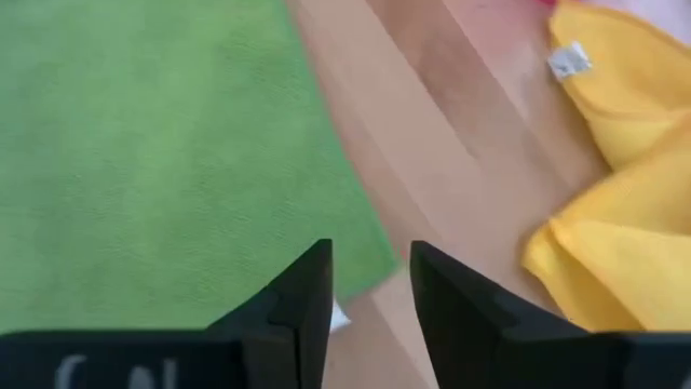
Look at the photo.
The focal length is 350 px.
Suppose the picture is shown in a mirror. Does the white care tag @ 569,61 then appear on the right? no
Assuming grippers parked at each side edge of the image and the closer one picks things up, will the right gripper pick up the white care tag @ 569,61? yes
